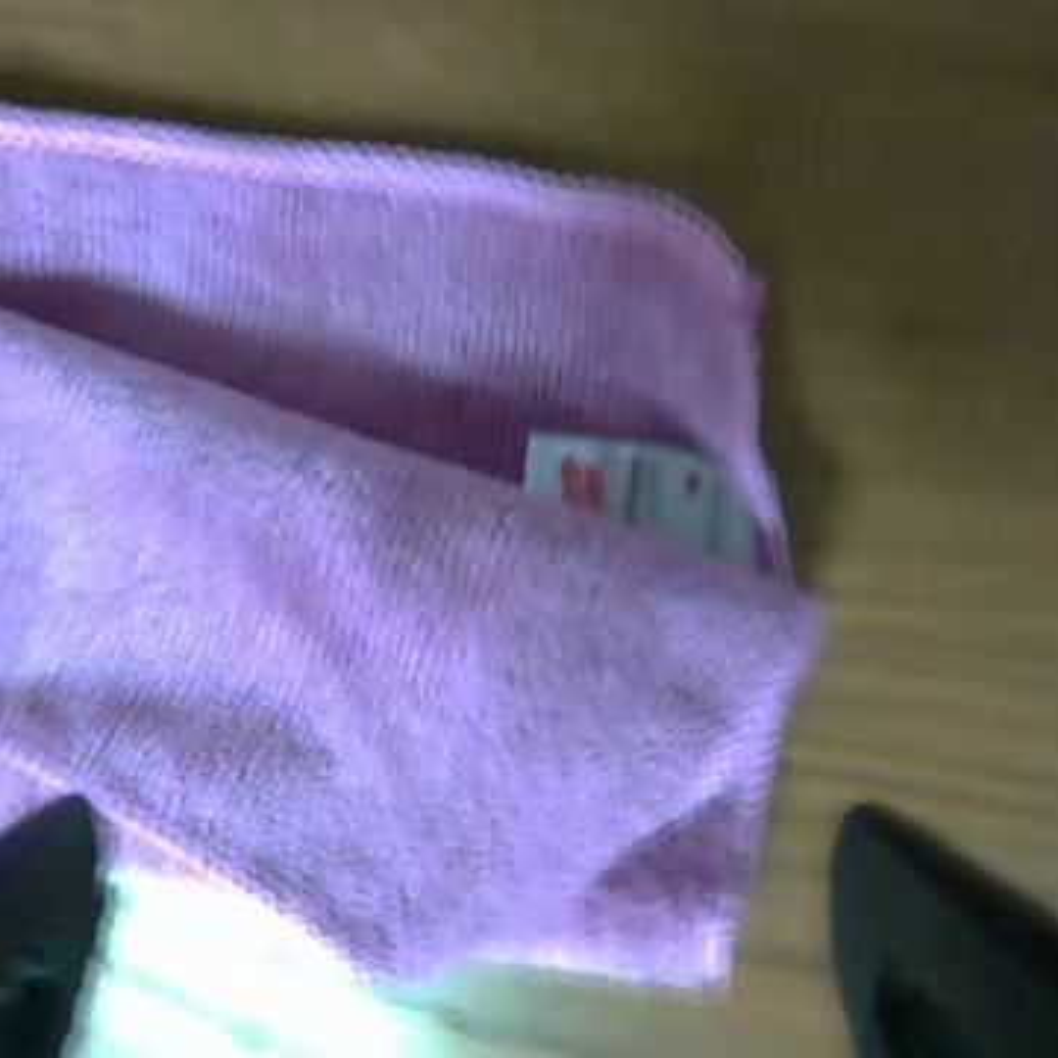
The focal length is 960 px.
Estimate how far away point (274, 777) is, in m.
0.153
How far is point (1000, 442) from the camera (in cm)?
14.6
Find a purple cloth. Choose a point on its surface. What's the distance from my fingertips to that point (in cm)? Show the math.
Where the fingertips would meet: at (456, 874), depth ≈ 9.5 cm
Purple cloth: at (39, 401), depth ≈ 14.5 cm
Ahead = object depth - fingertip depth = 14.5 - 9.5 = 5.0 cm
Right of the fingertips ≈ -6.4 cm
Down from the fingertips ≈ -5.4 cm
Straight-line distance = √(ahead² + right² + down²) = √(5.0² + (-6.4)² + (-5.4)²) = 9.8 cm
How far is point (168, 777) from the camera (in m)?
0.155
